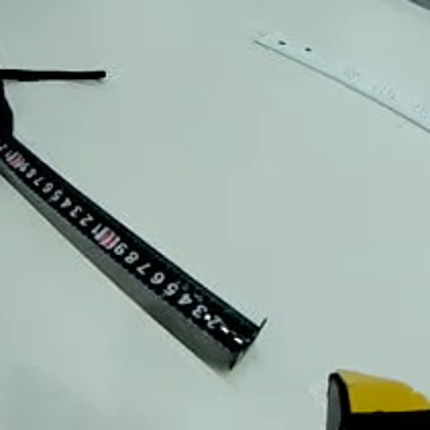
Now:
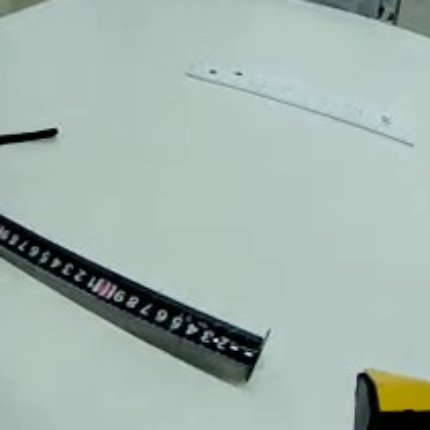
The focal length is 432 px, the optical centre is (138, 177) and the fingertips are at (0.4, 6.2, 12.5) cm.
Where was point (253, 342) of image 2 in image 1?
[247, 329]
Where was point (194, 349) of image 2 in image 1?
[182, 322]
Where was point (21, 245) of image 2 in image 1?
[36, 180]
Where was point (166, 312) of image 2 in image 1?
[163, 276]
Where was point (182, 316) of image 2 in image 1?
[179, 284]
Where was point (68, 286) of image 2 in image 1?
[72, 229]
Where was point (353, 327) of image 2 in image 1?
[360, 333]
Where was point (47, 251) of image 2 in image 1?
[60, 190]
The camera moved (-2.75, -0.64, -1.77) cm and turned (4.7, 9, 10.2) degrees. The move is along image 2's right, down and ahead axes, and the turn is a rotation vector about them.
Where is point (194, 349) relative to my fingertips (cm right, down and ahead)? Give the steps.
Same point in image 1: (182, 322)
Lens distortion: large, but it has little effect on this depth
With the camera's turn undone = (182, 322) rotated by (-4.7, -9, -10.2) degrees = (143, 357)
Parallax in x = 143 - 194 = -51 px
Pixels from centre = 143 - 138 = 5 px
Depth = (focal length * move right - pixels from centre * move ahead) / parallax = (432 * (-2.75) - 5 * (-1.77)) / (-51) = (-1188 - (-8.85)) / (-51) = -1179.15 / (-51) = 23.1 cm
Right of the camera ~ 3.2 cm
Down from the camera ~ 9.8 cm
From the fingertips = (right, down, depth) - fingertips = (3.2, 9.8, 23.1) - (0.4, 6.2, 12.5) = (2.8, 3.6, 10.6) cm
Is that point where the fingertips would close? no
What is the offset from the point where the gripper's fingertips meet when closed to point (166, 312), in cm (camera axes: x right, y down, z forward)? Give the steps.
Same point in image 1: (163, 276)
Lens distortion: small
With the camera's turn undone = (163, 276) rotated by (-4.7, -9, -10.2) degrees = (116, 314)
Parallax in x = 116 - 166 = -50 px
Pixels from centre = 116 - 138 = -22 px
Depth = (focal length * move right - pixels from centre * move ahead) / parallax = (432 * (-2.75) - (-22) * (-1.77)) / (-50) = (-1188 - 38.94) / (-50) = -1226.94 / (-50) = 24.5 cm
Right of the camera ~ 1.6 cm
Down from the camera ~ 8.0 cm
From the fingertips = (right, down, depth) - fingertips = (1.6, 8.0, 24.5) - (0.4, 6.2, 12.5) = (1.2, 1.8, 12.0) cm
Is that point where the fingertips would close? no
